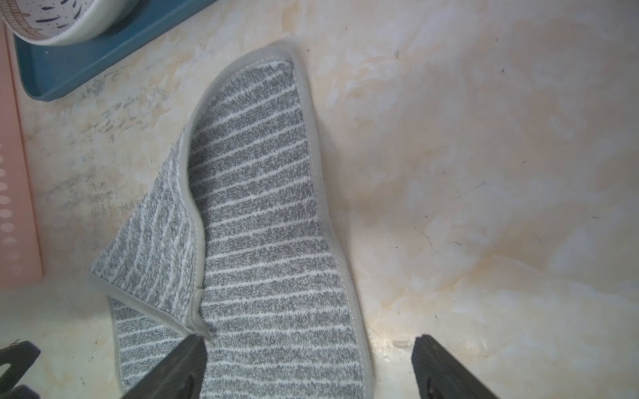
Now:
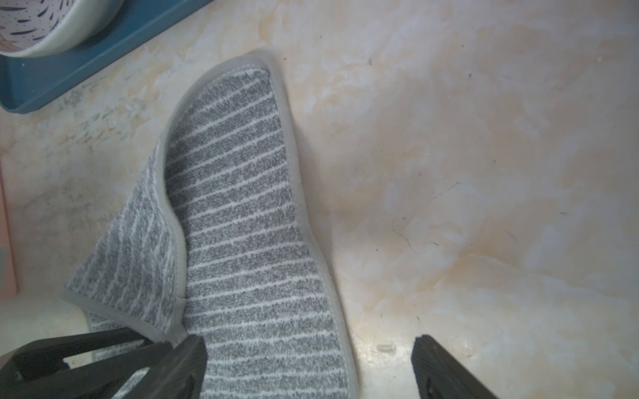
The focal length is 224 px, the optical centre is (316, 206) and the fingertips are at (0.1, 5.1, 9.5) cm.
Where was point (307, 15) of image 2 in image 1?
[332, 6]
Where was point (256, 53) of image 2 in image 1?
[279, 44]
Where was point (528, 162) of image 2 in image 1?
[560, 164]
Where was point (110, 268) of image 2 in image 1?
[130, 255]
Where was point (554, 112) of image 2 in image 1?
[590, 113]
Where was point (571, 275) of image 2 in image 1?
[598, 281]
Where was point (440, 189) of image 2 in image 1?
[465, 188]
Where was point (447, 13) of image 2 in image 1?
[481, 6]
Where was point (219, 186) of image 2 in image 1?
[239, 178]
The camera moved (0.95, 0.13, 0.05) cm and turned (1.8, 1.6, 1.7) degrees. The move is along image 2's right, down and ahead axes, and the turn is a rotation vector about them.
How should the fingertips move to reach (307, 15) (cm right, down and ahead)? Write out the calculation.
In image 1: (332, 6)
Lens distortion: small
Corrected for the turn = (332, 6) rotated by (-1.8, -1.6, -1.7) degrees = (320, 18)
Parallax in x = 320 - 307 = 13 px
Pixels from centre = 320 - 316 = 4 px
Depth = (focal length × move right - pixels from centre × move ahead) / parallax = (224 × 0.95 - 4 × 0.05) / 13 = (212.8 - 0.2) / 13 = 212.6 / 13 = 16.4 cm
Right of the camera ≈ -0.7 cm
Down from the camera ≈ -13.1 cm
From the fingertips = (right, down, depth) - fingertips = (-0.7, -13.1, 16.4) - (0.1, 5.1, 9.5) = (-0.8, -18.2, 6.9) cm
Between the fingers? no
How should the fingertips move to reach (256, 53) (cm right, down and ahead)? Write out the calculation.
In image 1: (279, 44)
Lens distortion: small
Corrected for the turn = (279, 44) rotated by (-1.8, -1.6, -1.7) degrees = (269, 55)
Parallax in x = 269 - 256 = 13 px
Pixels from centre = 269 - 316 = -47 px
Depth = (focal length × move right - pixels from centre × move ahead) / parallax = (224 × 0.95 - (-47) × 0.05) / 13 = (212.8 - (-2.35)) / 13 = 215.15 / 13 = 16.6 cm
Right of the camera ≈ -4.4 cm
Down from the camera ≈ -10.7 cm
From the fingertips = (right, down, depth) - fingertips = (-4.4, -10.7, 16.6) - (0.1, 5.1, 9.5) = (-4.5, -15.8, 7.1) cm
Between the fingers? no
